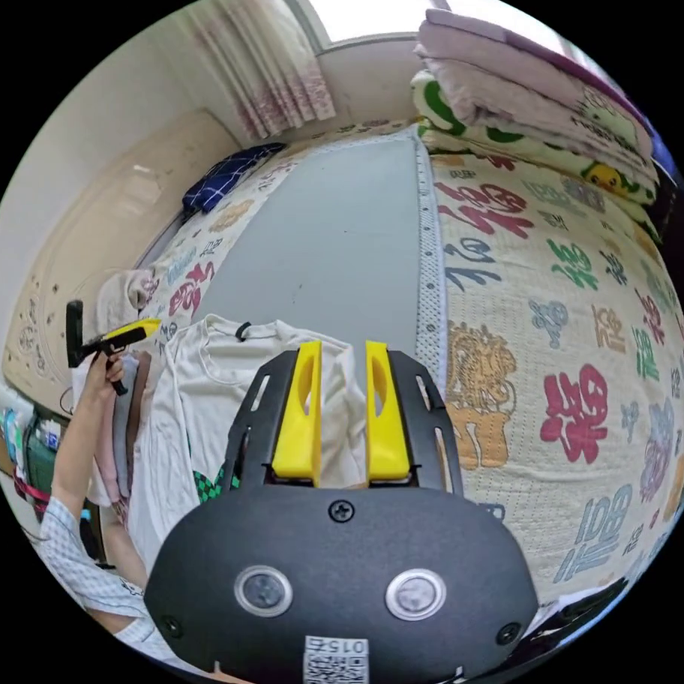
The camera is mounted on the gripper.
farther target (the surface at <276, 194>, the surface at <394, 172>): the surface at <276, 194>
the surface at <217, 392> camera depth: 0.346 meters
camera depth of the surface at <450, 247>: 0.340 meters
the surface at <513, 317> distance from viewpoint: 0.258 meters
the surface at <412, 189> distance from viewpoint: 0.436 meters
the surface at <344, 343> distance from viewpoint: 0.311 meters
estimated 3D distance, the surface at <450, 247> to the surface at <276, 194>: 0.639 meters
